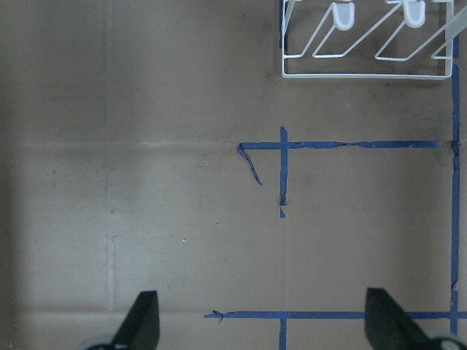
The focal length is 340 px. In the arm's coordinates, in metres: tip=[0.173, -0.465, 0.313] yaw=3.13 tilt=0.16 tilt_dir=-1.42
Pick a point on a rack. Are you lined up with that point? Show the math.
Rack: at (365, 55)
Going straight down, the gripper lands at: (251, 226)
Gap right in the picture ≈ 0.164 m
Gap up in the picture ≈ 0.235 m
Picture right, in the arm's axes = (cos(yaw), sin(yaw)) = (cos(3.13), sin(3.13)) = (-1.000, 0.012)
Picture up, in the arm's axes = (-sin(yaw), cos(yaw)) = (-0.012, -1.000)
Move = gap right × picture right + gap up × picture up = 0.164 × (-1.000, 0.012) + 0.235 × (-0.012, -1.000) = (-0.167, -0.233) m
Target = tip + move = (0.173, -0.465) + (-0.167, -0.233) = (0.006, -0.698) m
Distance to move = √((-0.167)² + (-0.233)²) = 0.287 m
Lined up (within 0.02 m)? 0.287 ≥ 0.02, so no
